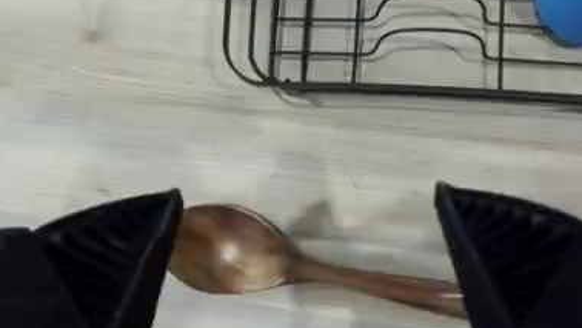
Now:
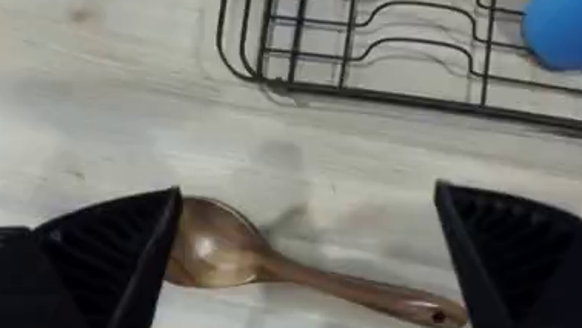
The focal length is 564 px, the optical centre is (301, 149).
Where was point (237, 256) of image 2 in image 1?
[263, 260]
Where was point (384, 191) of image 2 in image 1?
[406, 184]
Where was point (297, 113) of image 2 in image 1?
[313, 113]
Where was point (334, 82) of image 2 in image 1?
[347, 79]
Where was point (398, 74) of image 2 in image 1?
[411, 65]
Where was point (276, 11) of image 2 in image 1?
[283, 13]
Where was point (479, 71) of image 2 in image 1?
[494, 55]
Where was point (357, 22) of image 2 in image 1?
[365, 16]
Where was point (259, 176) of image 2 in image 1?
[279, 179]
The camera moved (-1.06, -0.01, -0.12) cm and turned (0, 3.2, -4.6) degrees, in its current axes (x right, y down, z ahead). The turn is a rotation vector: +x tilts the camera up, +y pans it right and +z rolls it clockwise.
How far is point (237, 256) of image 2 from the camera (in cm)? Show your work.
Same point in image 1: (263, 260)
Lens distortion: small
Without the rotation = (263, 260) rotated by (0, -3.2, 4.6) degrees = (222, 256)
Shift in x = 222 - 237 = -15 px
Pixels from centre = 222 - 301 = -79 px
Depth = (focal length * move right - pixels from centre * move ahead) / shift = (564 * (-1.06) - (-79) * (-0.12)) / (-15) = (-597.84 - 9.48) / (-15) = -607.32 / (-15) = 40.5 cm
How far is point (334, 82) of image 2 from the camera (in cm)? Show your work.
Same point in image 1: (347, 79)
Lens distortion: small
Without the rotation = (347, 79) rotated by (0, -3.2, 4.6) degrees = (321, 82)
Shift in x = 321 - 334 = -13 px
Pixels from centre = 321 - 301 = 20 px
Depth = (focal length * move right - pixels from centre * move ahead) / shift = (564 * (-1.06) - 20 * (-0.12)) / (-13) = (-597.84 - (-2.4)) / (-13) = -595.44 / (-13) = 45.8 cm
